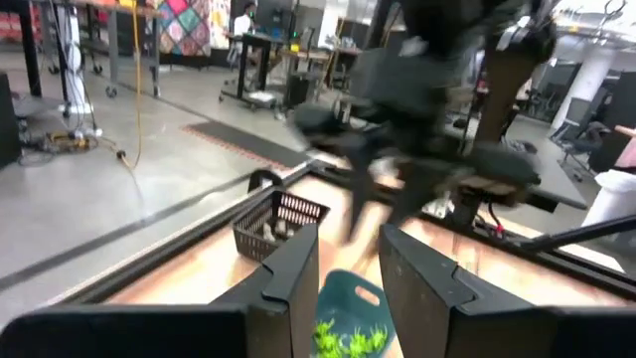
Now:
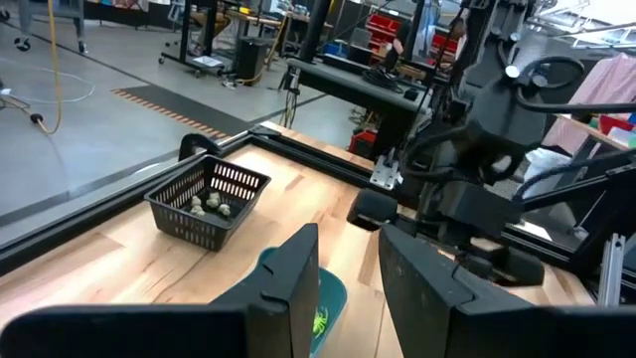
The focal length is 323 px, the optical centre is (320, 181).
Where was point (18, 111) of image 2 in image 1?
[107, 149]
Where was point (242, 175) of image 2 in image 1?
[305, 205]
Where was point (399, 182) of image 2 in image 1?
[451, 210]
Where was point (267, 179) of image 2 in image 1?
[327, 209]
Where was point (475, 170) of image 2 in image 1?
moved
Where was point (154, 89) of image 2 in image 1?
[215, 124]
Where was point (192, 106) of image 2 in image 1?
[248, 139]
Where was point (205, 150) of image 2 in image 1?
[270, 183]
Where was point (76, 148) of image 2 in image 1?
[150, 180]
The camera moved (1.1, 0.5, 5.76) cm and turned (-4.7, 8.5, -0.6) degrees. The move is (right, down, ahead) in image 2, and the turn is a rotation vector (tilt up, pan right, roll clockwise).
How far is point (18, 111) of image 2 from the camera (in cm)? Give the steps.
In image 1: (107, 149)
Lens distortion: small
With the camera's turn undone = (107, 149) rotated by (4.7, -8.5, 0.6) degrees = (27, 113)
Shift in x = 27 − 18 = 9 px, too small to triangulate
Depth by eye ≈ 218.2 cm
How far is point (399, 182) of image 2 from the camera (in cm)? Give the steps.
In image 1: (451, 210)
Lens distortion: small
With the camera's turn undone = (451, 210) rotated by (4.7, -8.5, 0.6) degrees = (397, 184)
Shift in x = 397 − 399 = -2 px, too small to triangulate
Depth by eye ≈ 70.2 cm
